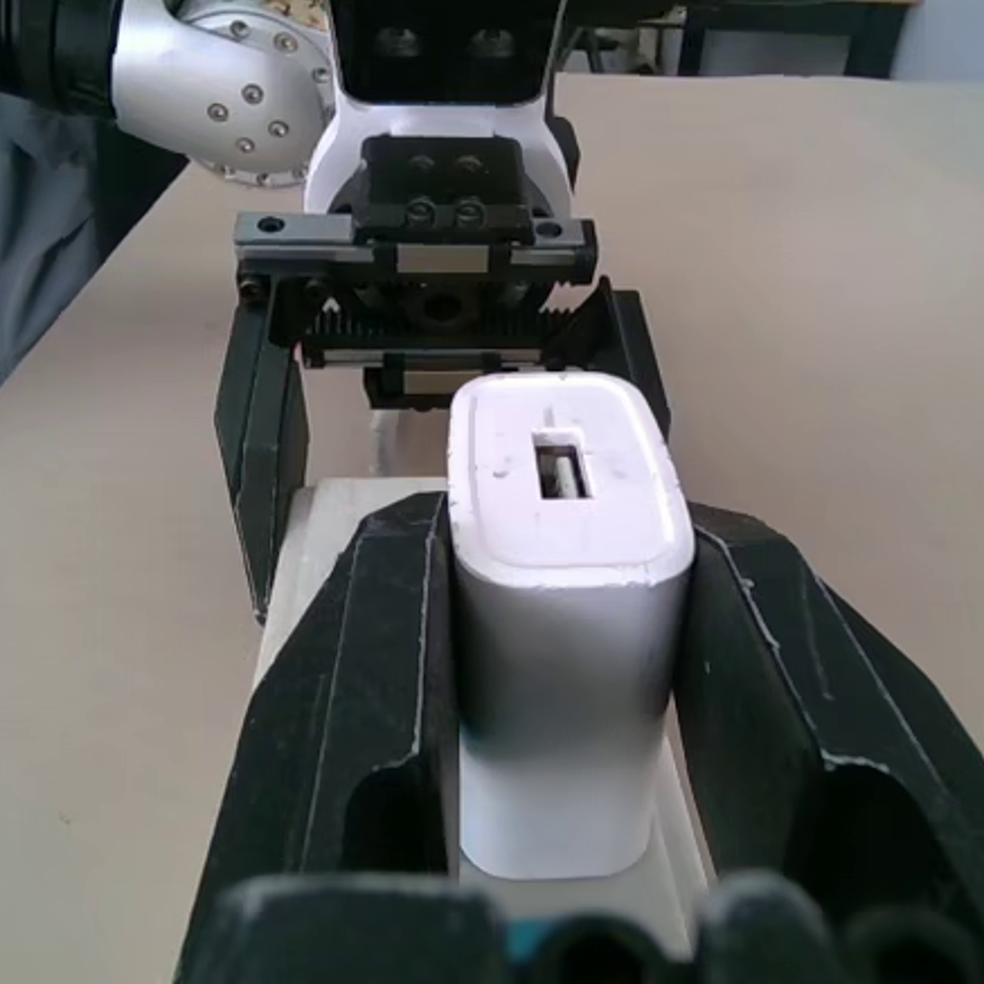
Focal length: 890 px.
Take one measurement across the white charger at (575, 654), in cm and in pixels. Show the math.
Physical size: about 5.7 cm
Edges: (566, 371), (583, 875)
Apparent size = sqrt((583 - 566)^2 + (875 - 371)^2) = 504 px
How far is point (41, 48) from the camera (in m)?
0.24
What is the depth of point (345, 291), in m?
0.19
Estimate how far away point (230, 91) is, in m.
0.24
